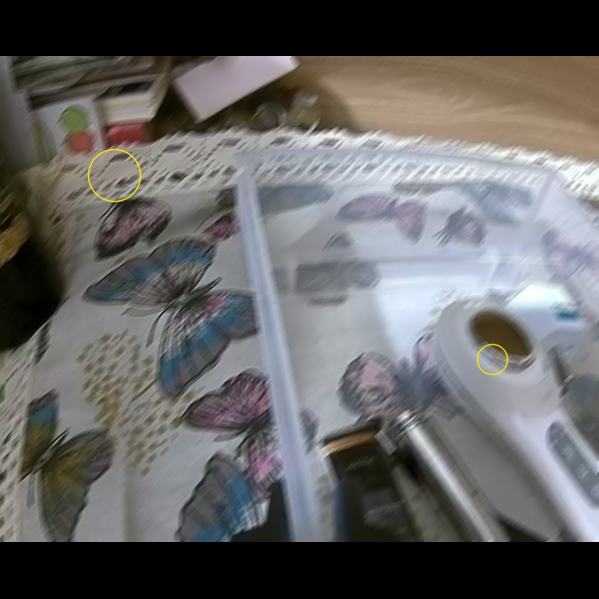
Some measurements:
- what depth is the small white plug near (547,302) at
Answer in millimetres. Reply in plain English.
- Approximately 176 millimeters.
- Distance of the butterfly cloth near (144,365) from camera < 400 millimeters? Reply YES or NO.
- YES
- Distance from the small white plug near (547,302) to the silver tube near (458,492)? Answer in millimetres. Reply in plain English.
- It's about 97 millimeters.
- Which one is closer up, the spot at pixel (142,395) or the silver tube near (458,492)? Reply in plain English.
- Looks like the silver tube near (458,492).
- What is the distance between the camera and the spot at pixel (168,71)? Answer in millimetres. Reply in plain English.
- The spot at pixel (168,71) sits about 237 millimeters away.
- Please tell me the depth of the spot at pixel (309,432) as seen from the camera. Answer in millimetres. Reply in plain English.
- It's 171 millimeters away.
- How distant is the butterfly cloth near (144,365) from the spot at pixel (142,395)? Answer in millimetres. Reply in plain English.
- About 16 millimeters apart.
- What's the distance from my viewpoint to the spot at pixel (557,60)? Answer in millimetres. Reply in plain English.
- About 328 millimeters from the camera.
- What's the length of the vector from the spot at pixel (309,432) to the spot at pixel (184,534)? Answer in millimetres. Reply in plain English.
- About 64 millimeters, straight-line.
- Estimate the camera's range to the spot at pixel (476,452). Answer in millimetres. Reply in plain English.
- Approximately 162 millimeters.
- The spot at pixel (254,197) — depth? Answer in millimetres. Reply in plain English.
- It's about 153 millimeters away.
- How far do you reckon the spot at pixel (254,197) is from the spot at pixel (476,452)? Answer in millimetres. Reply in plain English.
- About 133 millimeters apart.
